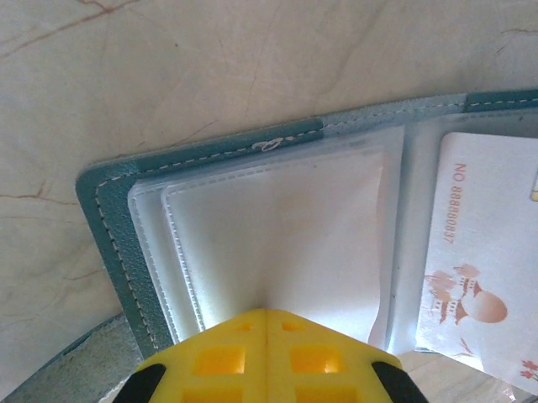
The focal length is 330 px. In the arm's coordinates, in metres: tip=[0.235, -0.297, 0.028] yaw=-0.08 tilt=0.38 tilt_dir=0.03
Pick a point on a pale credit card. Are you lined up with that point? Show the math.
Pale credit card: pixel (479, 304)
Going straight down, the gripper lands at: (253, 302)
Offset right in the image ≈ 0.063 m
Offset up in the image ≈ 0.000 m
Image right, in the arm's axes = (cos(yaw), sin(yaw)) = (cos(-0.08), sin(-0.08)) = (0.997, -0.080)
Image up, in the arm's axes = (-sin(yaw), cos(yaw)) = (0.080, 0.997)
Move = offset right * image right + offset up * image up = 0.063 * (0.997, -0.080) + 0.000 * (0.080, 0.997) = (0.063, -0.005) m
Goal = tip + move = (0.235, -0.297) + (0.063, -0.005) = (0.298, -0.302) m
Distance to move = sqrt(0.063^2 + (-0.005)^2) = 0.063 m
Lined up (within 0.02 m)? 0.063 >= 0.02, so no
